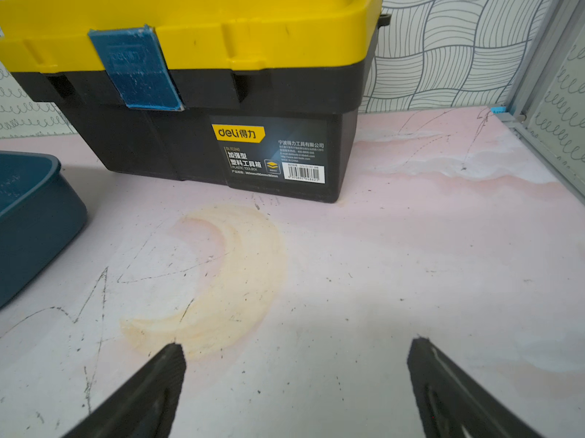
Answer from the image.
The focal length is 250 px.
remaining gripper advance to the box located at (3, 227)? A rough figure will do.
Around 0.11m forward.
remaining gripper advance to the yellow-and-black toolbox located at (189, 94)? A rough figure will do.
Around 0.16m forward.
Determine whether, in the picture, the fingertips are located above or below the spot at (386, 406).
The fingertips appear above the spot at (386, 406) in the picture.
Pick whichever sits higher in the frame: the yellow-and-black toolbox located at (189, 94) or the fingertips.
In the frame, the yellow-and-black toolbox located at (189, 94) appears higher than the fingertips.
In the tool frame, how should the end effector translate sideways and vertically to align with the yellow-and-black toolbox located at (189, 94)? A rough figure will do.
It's 0.09m left and 0.08m up in the gripper's frame.
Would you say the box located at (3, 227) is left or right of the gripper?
My answer: left.
